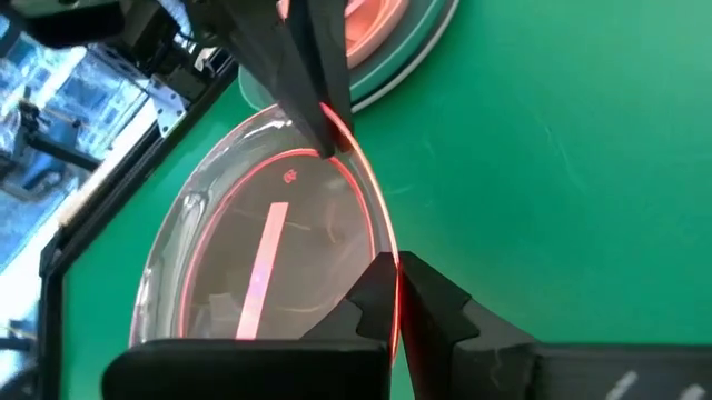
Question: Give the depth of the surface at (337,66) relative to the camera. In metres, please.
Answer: 0.145 m

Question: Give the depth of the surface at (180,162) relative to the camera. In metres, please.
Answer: 0.478 m

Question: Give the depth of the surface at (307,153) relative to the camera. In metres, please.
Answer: 0.165 m

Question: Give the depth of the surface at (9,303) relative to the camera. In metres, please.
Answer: 2.419 m

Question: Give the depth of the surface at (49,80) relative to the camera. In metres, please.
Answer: 2.167 m

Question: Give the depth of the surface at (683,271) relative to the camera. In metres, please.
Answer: 0.177 m

